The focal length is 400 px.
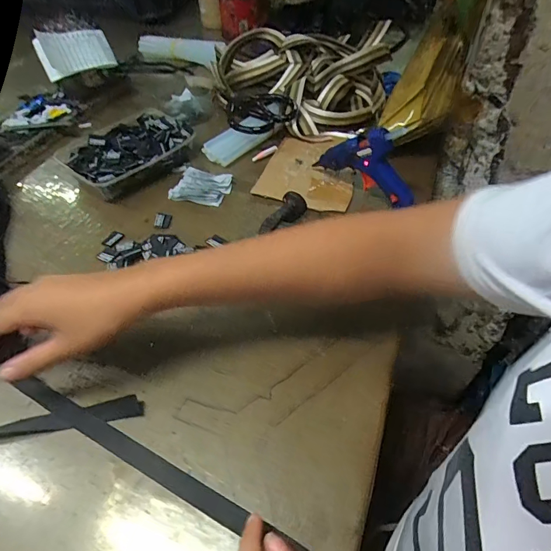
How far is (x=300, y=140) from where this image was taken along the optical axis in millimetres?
604

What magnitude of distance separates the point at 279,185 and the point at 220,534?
1.321ft

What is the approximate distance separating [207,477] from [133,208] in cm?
35.5

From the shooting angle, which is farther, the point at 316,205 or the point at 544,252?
the point at 316,205

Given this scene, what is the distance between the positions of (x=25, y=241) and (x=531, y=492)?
539mm

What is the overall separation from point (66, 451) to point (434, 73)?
65.7cm

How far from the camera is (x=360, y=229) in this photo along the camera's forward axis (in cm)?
30.4

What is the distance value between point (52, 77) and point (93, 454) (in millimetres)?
586

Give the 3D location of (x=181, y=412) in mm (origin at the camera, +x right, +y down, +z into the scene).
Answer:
(-81, 118, 346)

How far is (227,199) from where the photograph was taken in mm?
535

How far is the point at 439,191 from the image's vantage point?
2.073ft

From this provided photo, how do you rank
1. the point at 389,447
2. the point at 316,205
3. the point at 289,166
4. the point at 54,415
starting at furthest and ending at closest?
1. the point at 289,166
2. the point at 316,205
3. the point at 389,447
4. the point at 54,415

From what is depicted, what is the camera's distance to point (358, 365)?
0.370 m

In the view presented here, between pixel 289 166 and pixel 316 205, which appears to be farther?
pixel 289 166

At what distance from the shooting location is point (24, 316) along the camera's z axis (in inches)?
11.46

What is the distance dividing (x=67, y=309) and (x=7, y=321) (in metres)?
0.044

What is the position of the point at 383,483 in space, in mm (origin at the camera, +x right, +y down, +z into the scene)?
(116, 222, 429)

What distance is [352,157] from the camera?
490mm

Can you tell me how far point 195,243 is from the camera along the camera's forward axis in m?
0.479

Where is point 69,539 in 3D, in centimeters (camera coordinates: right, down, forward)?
(-14.8, 19.0, 29.0)

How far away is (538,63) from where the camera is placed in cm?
42.8

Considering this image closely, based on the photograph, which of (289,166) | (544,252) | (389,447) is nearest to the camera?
(544,252)

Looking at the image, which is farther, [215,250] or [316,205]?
[316,205]
